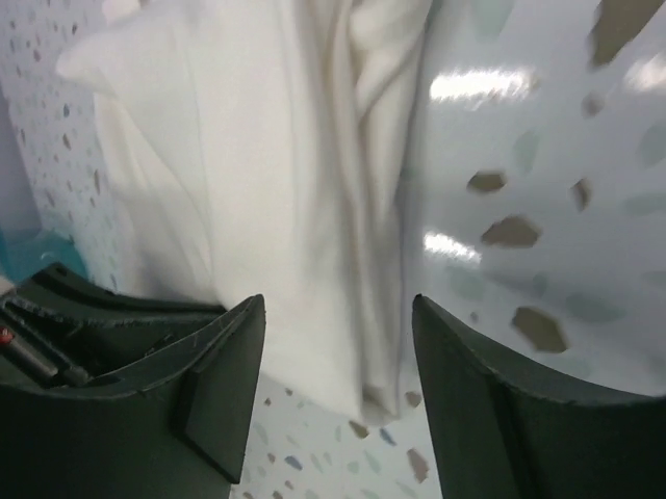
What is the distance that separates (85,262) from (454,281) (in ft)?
1.650

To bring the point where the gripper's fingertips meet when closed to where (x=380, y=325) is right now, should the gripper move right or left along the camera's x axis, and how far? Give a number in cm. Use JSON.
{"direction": "right", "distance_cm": 1.9}

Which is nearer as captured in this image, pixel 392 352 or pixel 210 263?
pixel 392 352

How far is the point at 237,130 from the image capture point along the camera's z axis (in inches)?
7.67

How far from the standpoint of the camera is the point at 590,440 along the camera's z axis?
0.049m

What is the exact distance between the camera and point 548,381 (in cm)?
7.2

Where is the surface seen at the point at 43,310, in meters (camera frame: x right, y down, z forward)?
(-0.163, 0.030, 0.220)

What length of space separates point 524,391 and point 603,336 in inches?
3.74

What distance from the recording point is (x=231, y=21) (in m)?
0.180

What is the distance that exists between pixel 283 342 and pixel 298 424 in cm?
9.4

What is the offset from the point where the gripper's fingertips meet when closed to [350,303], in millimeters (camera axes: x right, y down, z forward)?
(5, 3, 30)

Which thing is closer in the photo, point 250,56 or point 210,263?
point 250,56

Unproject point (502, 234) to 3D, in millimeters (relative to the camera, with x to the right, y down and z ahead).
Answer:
(59, -8, 151)

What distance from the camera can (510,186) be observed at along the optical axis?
0.471ft

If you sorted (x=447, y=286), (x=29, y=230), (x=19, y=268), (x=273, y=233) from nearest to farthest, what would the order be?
(x=447, y=286) < (x=273, y=233) < (x=19, y=268) < (x=29, y=230)

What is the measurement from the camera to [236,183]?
205 millimetres

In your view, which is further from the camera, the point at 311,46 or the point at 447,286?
the point at 447,286

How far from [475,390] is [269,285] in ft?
0.484

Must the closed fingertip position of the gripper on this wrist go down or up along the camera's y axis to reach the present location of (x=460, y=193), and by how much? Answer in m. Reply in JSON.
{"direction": "up", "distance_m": 0.042}

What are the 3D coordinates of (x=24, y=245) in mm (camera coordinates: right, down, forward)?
(-381, -12, 486)

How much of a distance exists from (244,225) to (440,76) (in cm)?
11.8

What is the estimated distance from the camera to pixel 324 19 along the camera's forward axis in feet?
0.482

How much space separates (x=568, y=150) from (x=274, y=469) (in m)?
0.313

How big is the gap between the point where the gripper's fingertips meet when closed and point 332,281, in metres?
0.031

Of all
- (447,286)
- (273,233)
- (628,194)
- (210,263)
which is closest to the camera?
(628,194)

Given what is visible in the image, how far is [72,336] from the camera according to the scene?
0.230 m

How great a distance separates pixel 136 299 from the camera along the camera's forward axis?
266 millimetres
